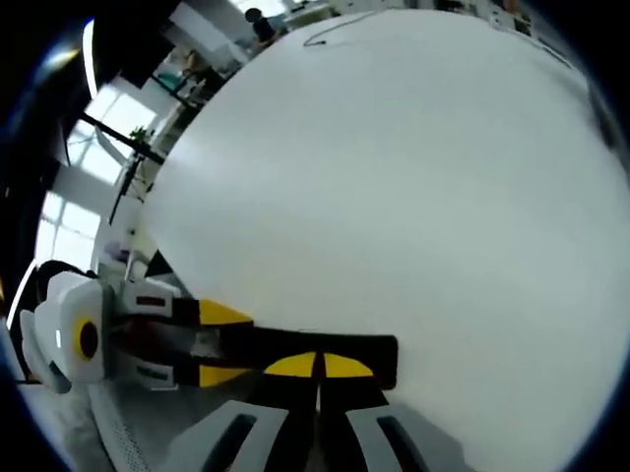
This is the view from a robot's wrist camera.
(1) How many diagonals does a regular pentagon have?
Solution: A regular pentagon has five diagonals.
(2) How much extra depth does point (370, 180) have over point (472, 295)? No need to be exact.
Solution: 0.06m
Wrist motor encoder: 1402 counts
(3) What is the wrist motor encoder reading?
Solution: The wrist motor encoder reads 1402 counts.
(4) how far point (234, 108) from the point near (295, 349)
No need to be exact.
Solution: 0.50m
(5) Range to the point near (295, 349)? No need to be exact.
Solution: 0.13m
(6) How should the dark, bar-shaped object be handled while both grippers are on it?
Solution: Keep a gentle, steady grip and let one gripper release only once the other holds it firmly.
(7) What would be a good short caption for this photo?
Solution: Two robot grippers meeting at a white table
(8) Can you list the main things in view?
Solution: There are two grippers with yellow and black fingertips, a long dark object, a large white table, bright windows and a person in the background.
